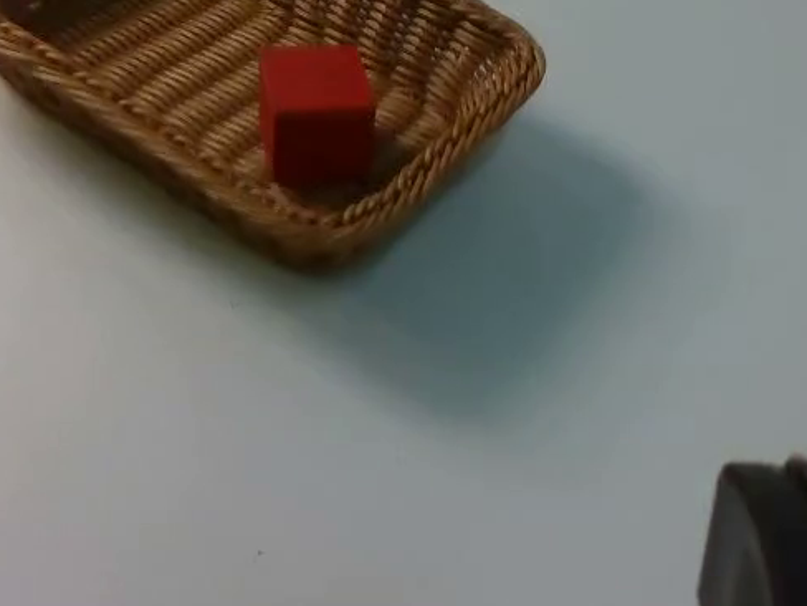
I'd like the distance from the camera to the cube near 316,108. The distance from the camera to the cube near 316,108 is 492 millimeters.
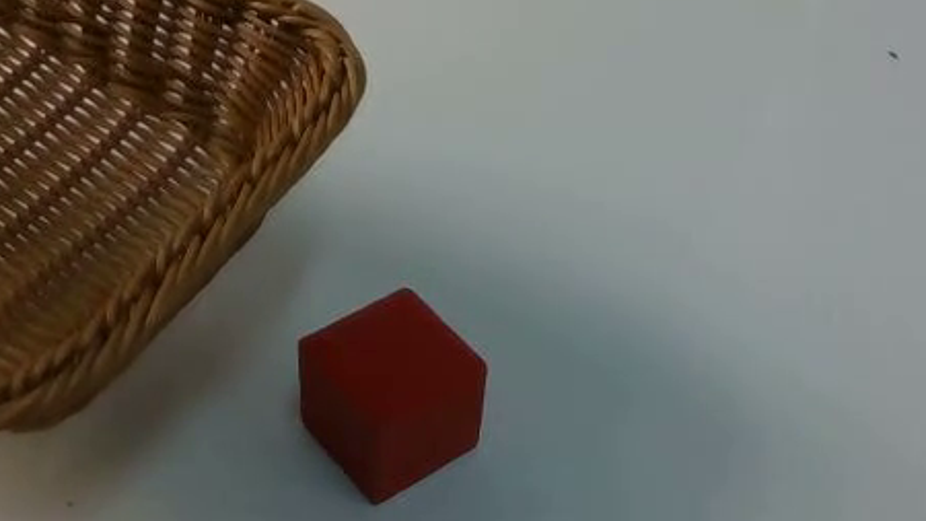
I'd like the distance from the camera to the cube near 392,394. The distance from the camera to the cube near 392,394 is 439 millimeters.
